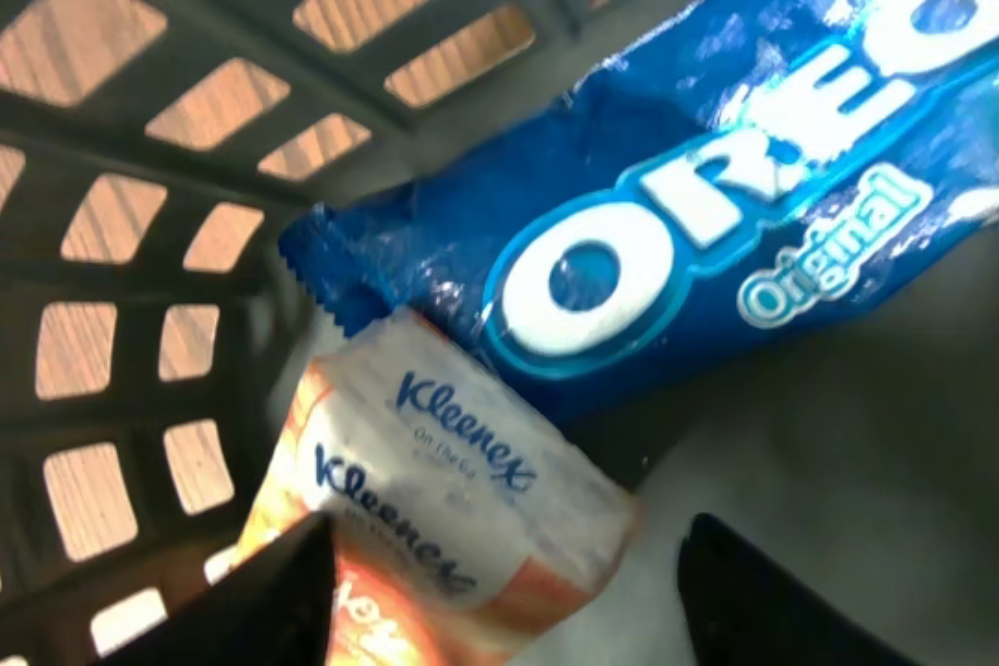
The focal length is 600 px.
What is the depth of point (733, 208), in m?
0.095
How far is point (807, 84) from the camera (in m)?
0.093
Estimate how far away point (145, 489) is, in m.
0.121
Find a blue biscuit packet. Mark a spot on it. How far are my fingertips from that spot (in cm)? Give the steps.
Where the fingertips would meet: pixel (498, 545), depth ≈ 9.5 cm
Blue biscuit packet: pixel (781, 154), depth ≈ 9.5 cm
Ahead = object depth − fingertip depth = 9.5 − 9.5 = 0.0 cm
Right of the fingertips ≈ 4.5 cm
Down from the fingertips ≈ -6.2 cm
Total distance = √(ahead² + right² + down²) = √(0.0² + 4.5² + (-6.2)²) = 7.7 cm
